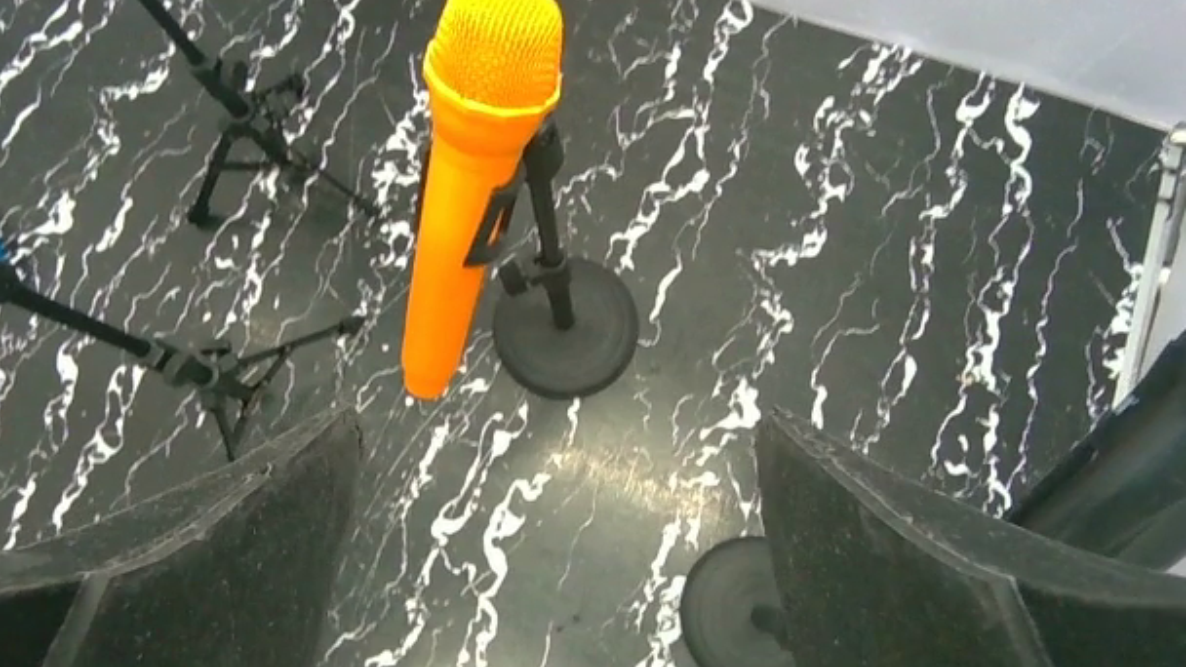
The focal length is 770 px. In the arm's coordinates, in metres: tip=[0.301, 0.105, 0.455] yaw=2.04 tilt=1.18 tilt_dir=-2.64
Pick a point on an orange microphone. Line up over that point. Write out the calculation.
Orange microphone: pixel (494, 51)
Going straight down, the gripper lands at: (597, 536)
Gap right in the image: about -0.025 m
Gap up in the image: about 0.136 m
Image right, in the arm's axes = (cos(yaw), sin(yaw)) = (cos(2.04), sin(2.04)) = (-0.452, 0.892)
Image up, in the arm's axes = (-sin(yaw), cos(yaw)) = (-0.892, -0.452)
Move = gap right * image right + gap up * image up = -0.025 * (-0.452, 0.892) + 0.136 * (-0.892, -0.452) = (-0.110, -0.084) m
Target = tip + move = (0.301, 0.105) + (-0.110, -0.084) = (0.191, 0.021) m
Distance to move = sqrt((-0.110)^2 + (-0.084)^2) = 0.138 m
Lined up already (within 0.02 m)? 0.138 >= 0.02, so no
